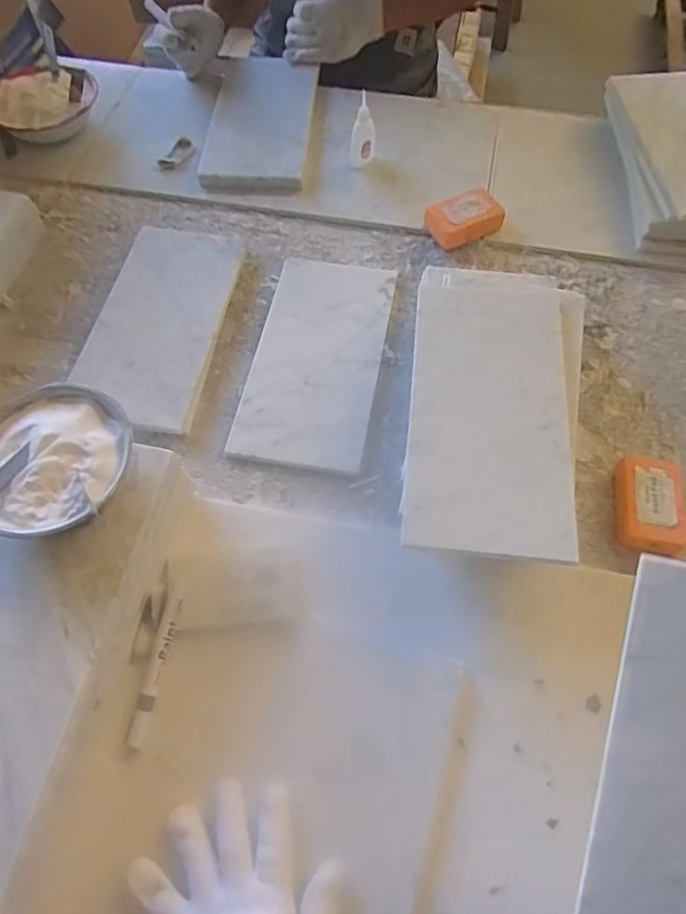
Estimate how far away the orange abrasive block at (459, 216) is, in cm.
80.2
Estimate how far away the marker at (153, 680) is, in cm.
53.0
